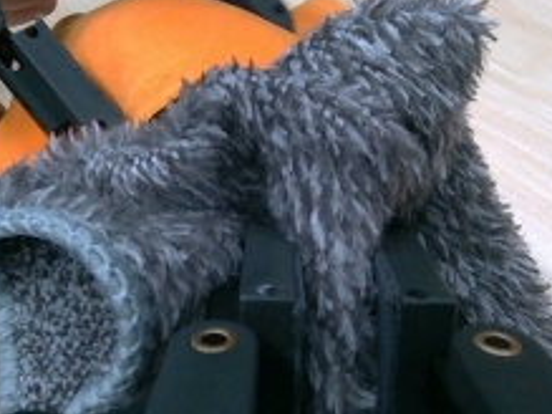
- Determine whether the surface at [492, 140] or the surface at [434, 183] is closer to the camera.
= surface at [434, 183]
- i need the depth for the surface at [21, 395]
I need it in centimetres.
= 9.1
- Depth estimate for the surface at [354, 400], please. I need it in centimetres.
= 7.7
